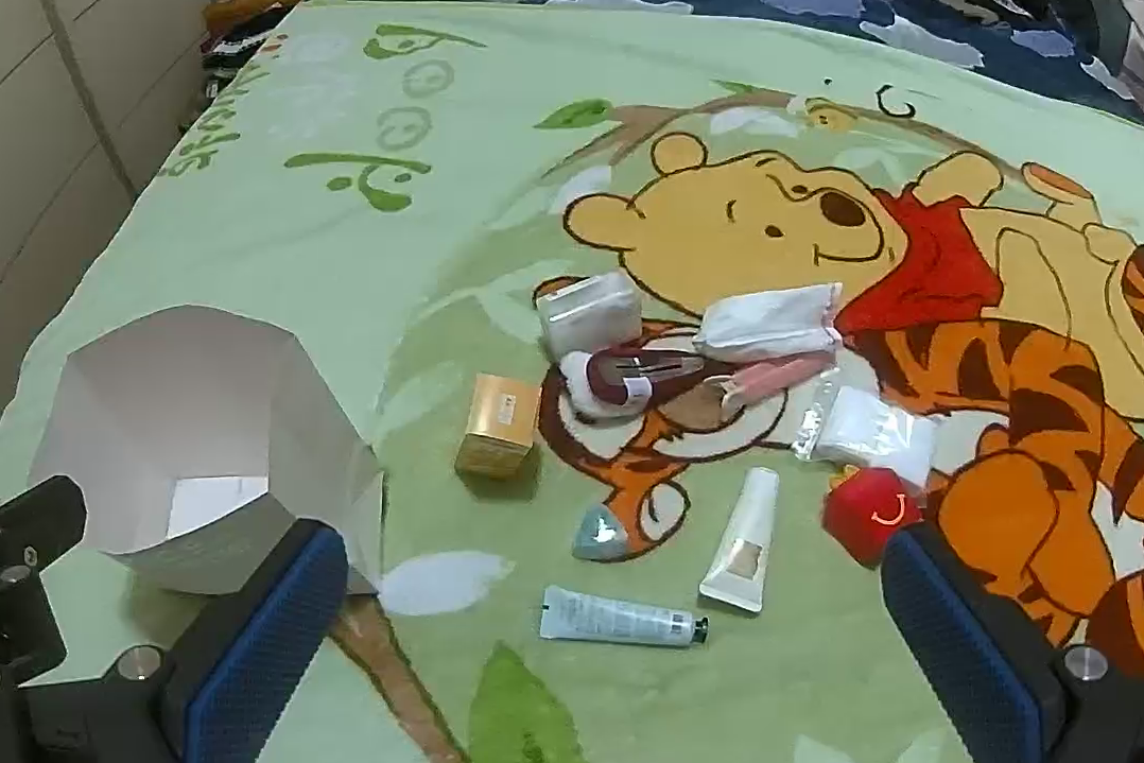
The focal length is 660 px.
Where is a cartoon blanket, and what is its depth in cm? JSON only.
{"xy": [730, 710], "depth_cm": 37.2}
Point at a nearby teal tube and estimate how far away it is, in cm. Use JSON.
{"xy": [624, 621], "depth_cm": 40.8}
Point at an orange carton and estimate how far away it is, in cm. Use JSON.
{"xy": [500, 426], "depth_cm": 42.5}
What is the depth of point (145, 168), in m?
1.276
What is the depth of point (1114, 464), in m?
0.483
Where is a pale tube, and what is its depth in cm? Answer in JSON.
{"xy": [744, 540], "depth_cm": 43.1}
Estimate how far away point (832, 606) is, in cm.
41.9
